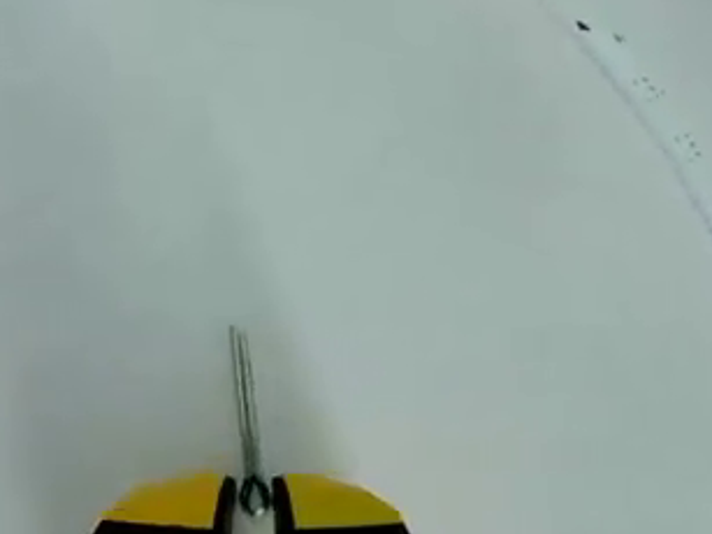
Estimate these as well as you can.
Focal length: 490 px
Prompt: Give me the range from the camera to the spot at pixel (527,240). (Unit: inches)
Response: Depth: 7.0 inches.

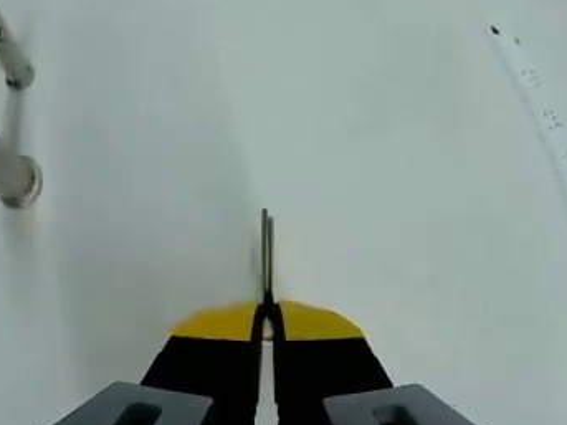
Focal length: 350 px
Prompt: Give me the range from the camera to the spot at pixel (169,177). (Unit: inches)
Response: Depth: 6.0 inches.

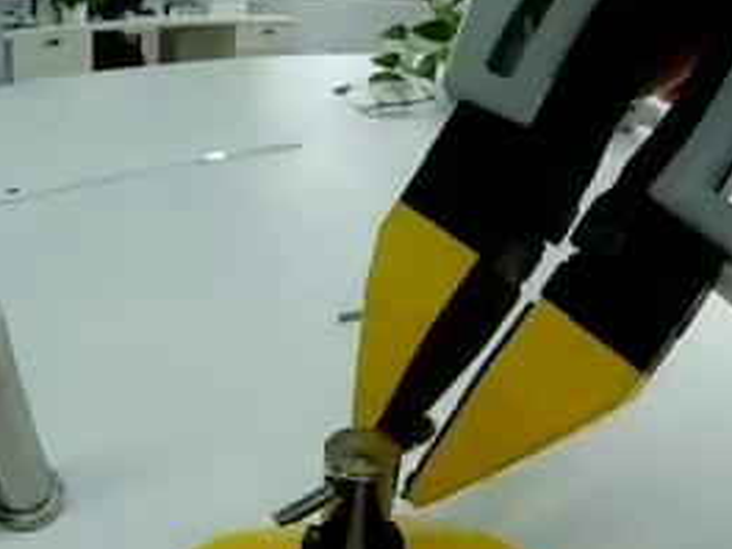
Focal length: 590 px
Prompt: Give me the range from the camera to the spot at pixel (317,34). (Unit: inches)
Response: Depth: 145.2 inches.

